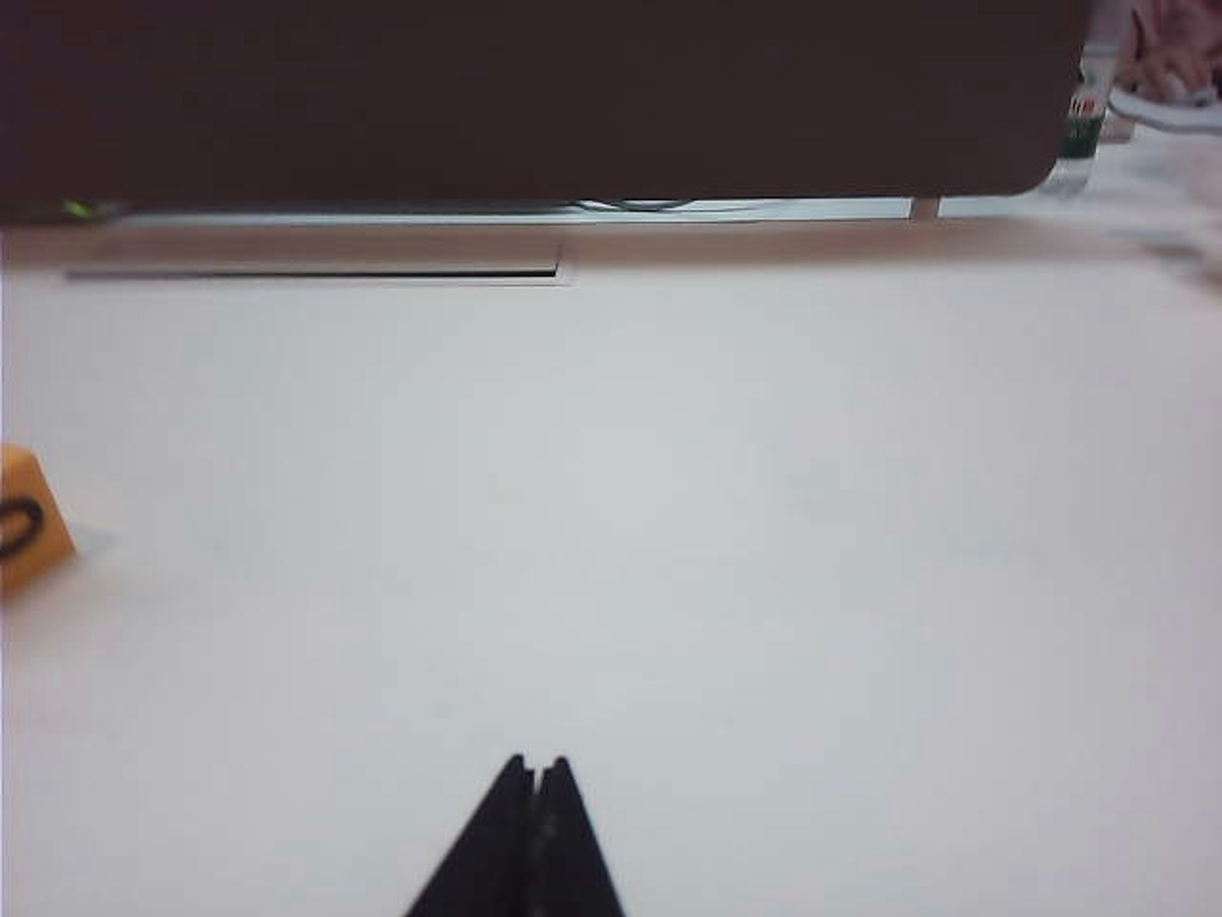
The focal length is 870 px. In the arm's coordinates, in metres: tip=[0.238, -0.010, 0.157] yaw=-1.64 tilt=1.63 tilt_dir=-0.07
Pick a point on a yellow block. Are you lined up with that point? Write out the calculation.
Yellow block: pixel (25, 530)
Where the gripper would land if lowered vertically: below the picture
Error right in the picture ~ -0.239 m
Error up in the picture ~ 0.222 m
Picture right, in the arm's axes = (cos(yaw), sin(yaw)) = (cos(-1.64), sin(-1.64)) = (-0.069, -0.998)
Picture up, in the arm's axes = (-sin(yaw), cos(yaw)) = (0.998, -0.069)
Move = error right * picture right + error up * picture up = -0.239 * (-0.069, -0.998) + 0.222 * (0.998, -0.069) = (0.238, 0.223) m
Target = tip + move = (0.238, -0.010) + (0.238, 0.223) = (0.476, 0.213) m
Length of the move = sqrt(0.238**2 + 0.223**2) = 0.326 m
Lined up (within 0.02 m)? 0.326 >= 0.02, so no
